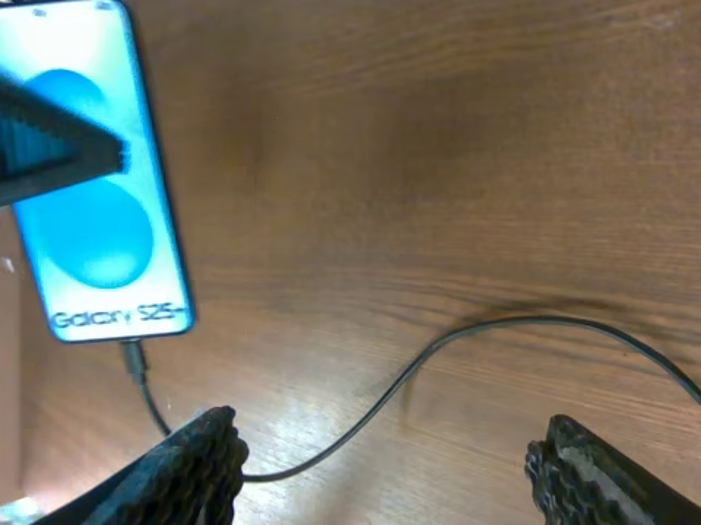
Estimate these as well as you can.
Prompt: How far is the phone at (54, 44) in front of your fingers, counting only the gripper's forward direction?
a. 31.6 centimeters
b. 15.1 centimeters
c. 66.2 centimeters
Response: b. 15.1 centimeters

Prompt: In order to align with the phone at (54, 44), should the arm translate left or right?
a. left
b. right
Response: a. left

